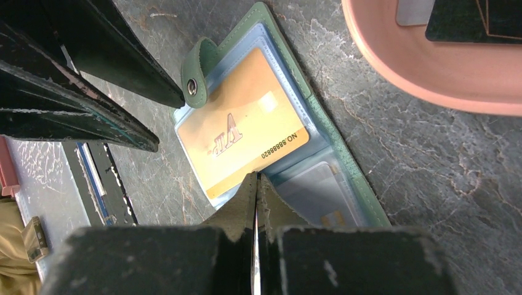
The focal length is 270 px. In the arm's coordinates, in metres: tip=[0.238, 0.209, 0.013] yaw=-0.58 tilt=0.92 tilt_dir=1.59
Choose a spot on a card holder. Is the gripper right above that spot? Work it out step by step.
Card holder: pixel (321, 159)
Where the gripper would land: (265, 175)
Error right in the image ≈ 0.039 m
Error up in the image ≈ 0.016 m
Image right, in the arm's axes = (cos(yaw), sin(yaw)) = (cos(-0.58), sin(-0.58)) = (0.836, -0.548)
Image up, in the arm's axes = (-sin(yaw), cos(yaw)) = (0.548, 0.836)
Move = error right · image right + error up · image up = 0.039 · (0.836, -0.548) + 0.016 · (0.548, 0.836) = (0.041, -0.008) m
Target = tip + move = (0.238, 0.209) + (0.041, -0.008) = (0.279, 0.201) m
Length of the move = √(0.041² + (-0.008)²) = 0.042 m
Lined up (within 0.02 m)? 0.042 ≥ 0.02, so no
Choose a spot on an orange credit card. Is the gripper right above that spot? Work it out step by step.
Orange credit card: pixel (244, 131)
Where the gripper would land: (265, 175)
Error right in the image ≈ -0.005 m
Error up in the image ≈ 0.026 m
Image right, in the arm's axes = (cos(yaw), sin(yaw)) = (cos(-0.58), sin(-0.58)) = (0.836, -0.548)
Image up, in the arm's axes = (-sin(yaw), cos(yaw)) = (0.548, 0.836)
Move = error right · image right + error up · image up = -0.005 · (0.836, -0.548) + 0.026 · (0.548, 0.836) = (0.010, 0.024) m
Target = tip + move = (0.238, 0.209) + (0.010, 0.024) = (0.248, 0.233) m
Length of the move = √(0.010² + 0.024²) = 0.026 m
Lined up (within 0.02 m)? 0.026 ≥ 0.02, so no
